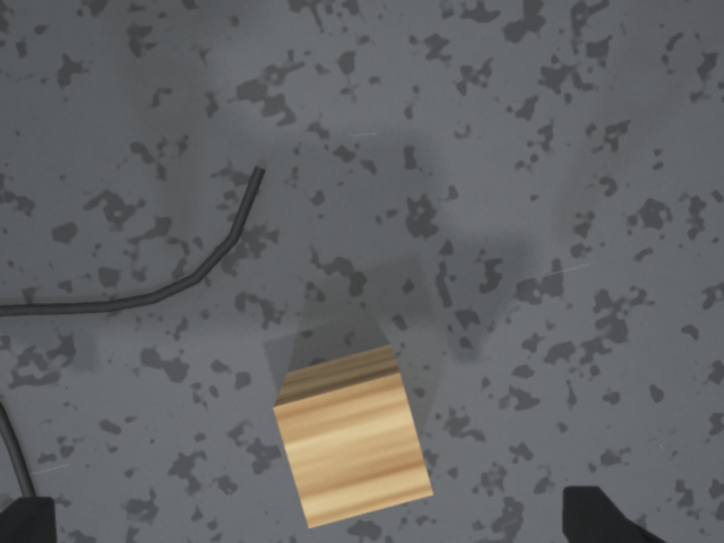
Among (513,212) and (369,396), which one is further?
(513,212)

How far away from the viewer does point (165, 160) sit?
164 mm

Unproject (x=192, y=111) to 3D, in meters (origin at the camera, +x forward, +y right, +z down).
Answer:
(0.163, -0.047, -0.044)

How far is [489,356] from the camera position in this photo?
0.171 m

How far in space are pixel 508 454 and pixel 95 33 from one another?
0.549ft

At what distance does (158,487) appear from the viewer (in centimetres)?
17.3

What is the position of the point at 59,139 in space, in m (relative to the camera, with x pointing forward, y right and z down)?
(0.163, -0.084, -0.037)

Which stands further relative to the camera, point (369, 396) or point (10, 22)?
point (10, 22)

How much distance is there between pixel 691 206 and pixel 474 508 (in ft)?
0.355

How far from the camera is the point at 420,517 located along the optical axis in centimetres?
17.5

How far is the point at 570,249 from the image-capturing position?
0.168m

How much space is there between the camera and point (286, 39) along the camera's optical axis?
0.529 feet

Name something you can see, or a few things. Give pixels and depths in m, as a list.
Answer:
- block (351,437): 0.140 m

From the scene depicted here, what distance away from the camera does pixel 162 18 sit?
16.0cm

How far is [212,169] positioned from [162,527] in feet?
0.350

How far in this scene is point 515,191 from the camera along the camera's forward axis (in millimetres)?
166

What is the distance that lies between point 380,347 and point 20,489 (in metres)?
0.111
